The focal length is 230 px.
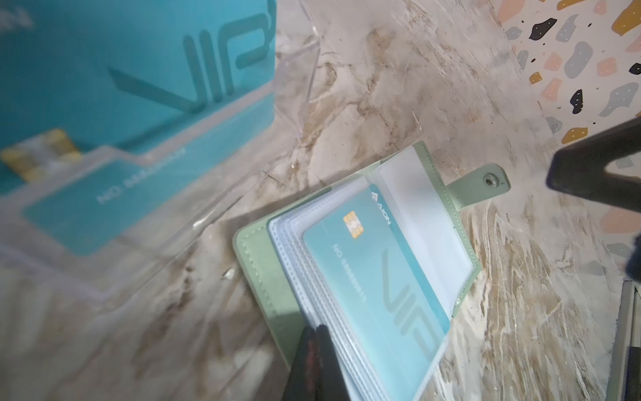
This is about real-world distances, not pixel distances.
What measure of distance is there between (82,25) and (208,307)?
7.9cm

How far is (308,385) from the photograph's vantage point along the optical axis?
0.07 meters

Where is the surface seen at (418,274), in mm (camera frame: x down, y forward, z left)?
(40, 135, -56)

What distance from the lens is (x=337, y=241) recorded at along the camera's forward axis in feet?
0.36

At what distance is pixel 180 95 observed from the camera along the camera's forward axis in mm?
70

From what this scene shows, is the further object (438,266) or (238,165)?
(438,266)

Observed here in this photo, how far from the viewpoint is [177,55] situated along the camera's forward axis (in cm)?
6.5

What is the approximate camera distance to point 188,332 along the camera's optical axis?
0.08 meters

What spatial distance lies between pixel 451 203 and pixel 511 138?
240 mm

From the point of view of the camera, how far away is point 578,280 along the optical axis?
31.5 centimetres

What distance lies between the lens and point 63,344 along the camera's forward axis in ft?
0.20

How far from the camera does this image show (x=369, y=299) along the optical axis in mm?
110

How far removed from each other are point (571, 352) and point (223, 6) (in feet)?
1.26

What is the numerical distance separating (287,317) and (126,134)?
3.09 inches

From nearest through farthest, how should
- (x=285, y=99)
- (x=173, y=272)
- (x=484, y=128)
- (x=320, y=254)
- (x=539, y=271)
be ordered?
(x=173, y=272) → (x=320, y=254) → (x=285, y=99) → (x=539, y=271) → (x=484, y=128)

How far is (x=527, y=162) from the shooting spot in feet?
1.13

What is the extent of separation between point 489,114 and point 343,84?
0.26 meters

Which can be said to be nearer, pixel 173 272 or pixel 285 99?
pixel 173 272

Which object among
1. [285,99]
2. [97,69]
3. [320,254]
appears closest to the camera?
[97,69]

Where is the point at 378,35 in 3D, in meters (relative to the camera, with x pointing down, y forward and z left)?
(-0.138, 0.216, -0.051)

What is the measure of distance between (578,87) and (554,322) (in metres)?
0.53

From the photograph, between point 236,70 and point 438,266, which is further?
point 438,266

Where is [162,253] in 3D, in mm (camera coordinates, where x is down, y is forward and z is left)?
(18, 81, 56)
